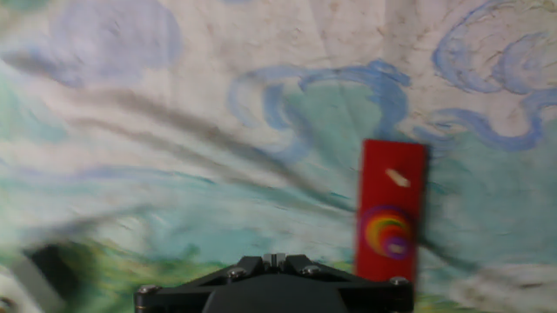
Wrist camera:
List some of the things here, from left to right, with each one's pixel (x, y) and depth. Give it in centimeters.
- black and white object: [39, 282], 42.7 cm
- red rectangular box: [408, 160], 38.5 cm

